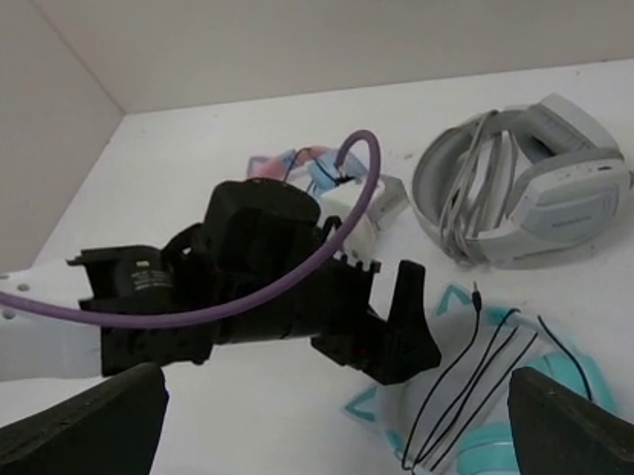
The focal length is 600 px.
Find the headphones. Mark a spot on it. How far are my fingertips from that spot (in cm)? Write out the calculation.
Where the fingertips would meet: pixel (333, 380), depth ≈ 14.9 cm
Headphones: pixel (562, 200), depth ≈ 54.4 cm
Forward = object depth − fingertip depth = 54.4 − 14.9 = 39.5 cm
Right of the fingertips ≈ 19.3 cm
Down from the fingertips ≈ -11.2 cm
Total distance = √(forward² + right² + down²) = √(39.5² + 19.3² + (-11.2)²) = 45.4 cm
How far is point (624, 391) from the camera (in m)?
0.51
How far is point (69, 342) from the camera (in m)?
0.36
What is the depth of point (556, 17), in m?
0.70
